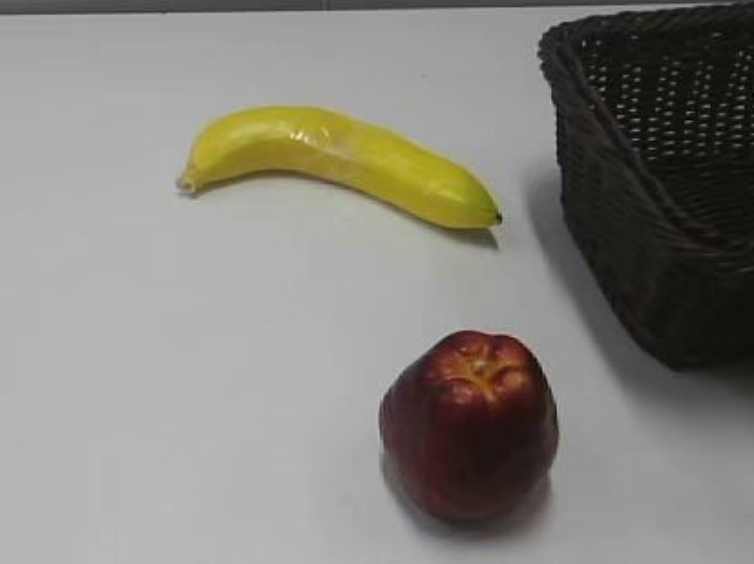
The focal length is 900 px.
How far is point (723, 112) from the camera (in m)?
0.500
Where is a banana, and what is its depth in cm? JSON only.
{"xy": [342, 154], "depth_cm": 50.8}
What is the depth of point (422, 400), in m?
0.344
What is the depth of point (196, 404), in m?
0.425
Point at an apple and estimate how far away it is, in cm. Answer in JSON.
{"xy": [466, 428], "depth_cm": 33.3}
